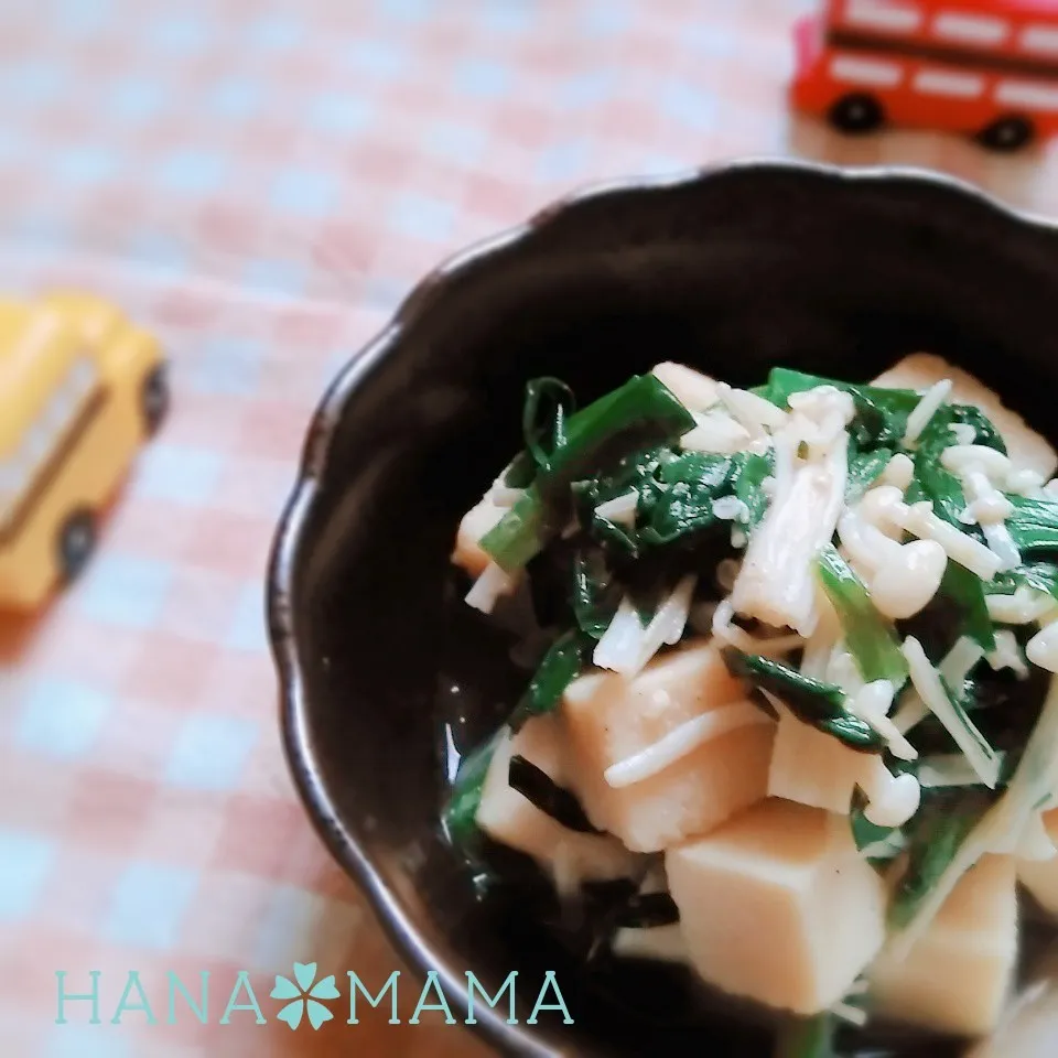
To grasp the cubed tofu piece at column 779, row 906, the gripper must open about 0.02 m.
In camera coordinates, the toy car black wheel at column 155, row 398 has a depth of 0.25 m.
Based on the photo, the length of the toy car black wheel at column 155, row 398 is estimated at 0.01 m.
